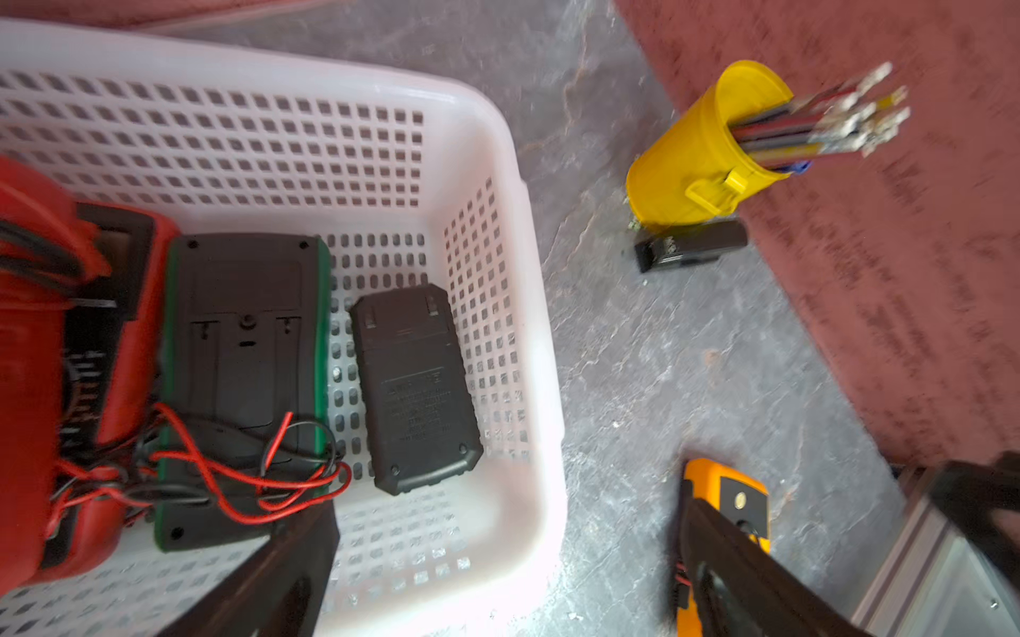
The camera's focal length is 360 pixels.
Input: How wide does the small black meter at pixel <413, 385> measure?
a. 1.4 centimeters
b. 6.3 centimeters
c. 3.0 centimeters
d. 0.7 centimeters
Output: b
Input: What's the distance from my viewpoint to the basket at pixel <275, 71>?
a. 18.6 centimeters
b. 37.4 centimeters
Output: a
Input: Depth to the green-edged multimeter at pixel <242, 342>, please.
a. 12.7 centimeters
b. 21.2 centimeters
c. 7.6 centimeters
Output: b
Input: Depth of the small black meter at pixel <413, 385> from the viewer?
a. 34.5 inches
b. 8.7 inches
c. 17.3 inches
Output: b
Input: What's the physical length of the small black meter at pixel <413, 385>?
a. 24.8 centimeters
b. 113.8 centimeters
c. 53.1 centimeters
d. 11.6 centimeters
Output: d
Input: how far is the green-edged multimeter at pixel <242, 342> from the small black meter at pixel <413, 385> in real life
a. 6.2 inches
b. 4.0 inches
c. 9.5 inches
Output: b
